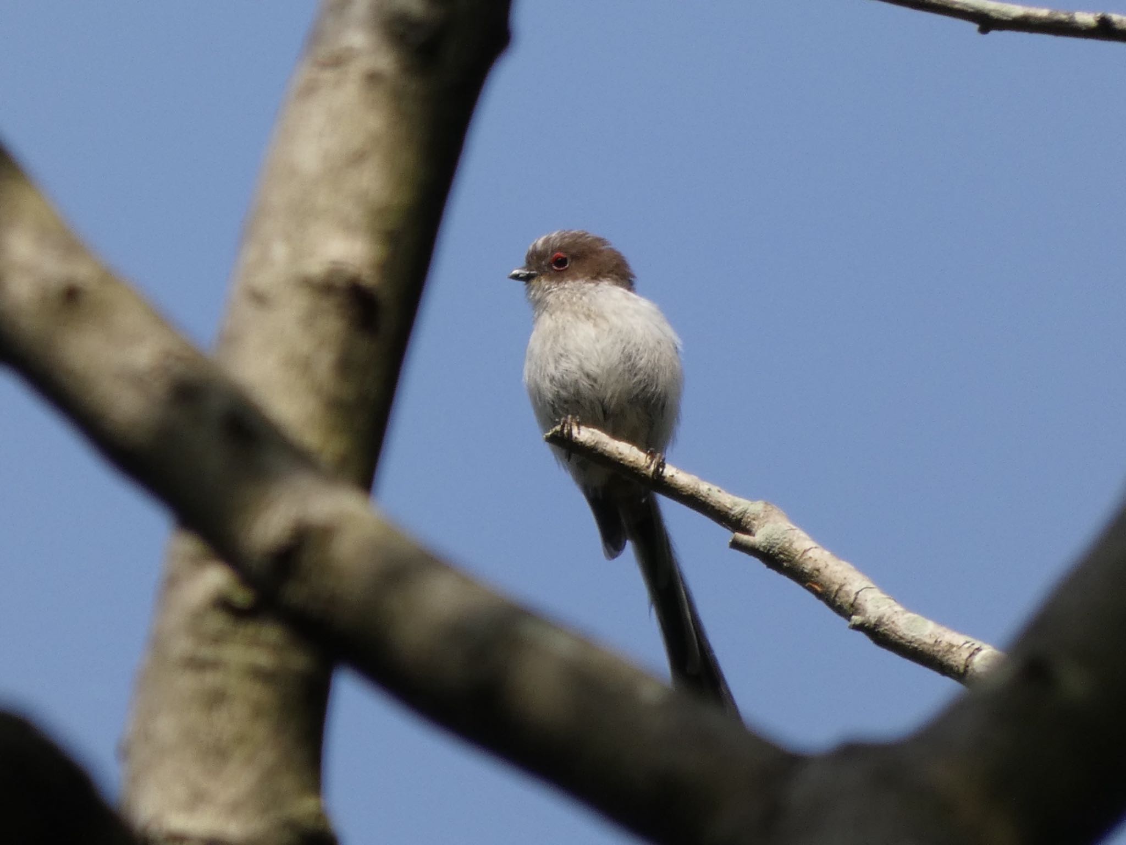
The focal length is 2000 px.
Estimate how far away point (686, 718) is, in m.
0.216
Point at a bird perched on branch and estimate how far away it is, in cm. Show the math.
Pixel: (621, 400)
Endpoints: (559, 231), (729, 711)
Apparent size = sqrt((729 - 559)^2 + (711 - 231)^2) = 509 px
Real size ≈ 13.0 cm
Distance = focal length * real size / apparent size = 2000 * 13.0 / 509 = 51.1 cm
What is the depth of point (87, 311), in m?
0.227
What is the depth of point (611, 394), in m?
0.506
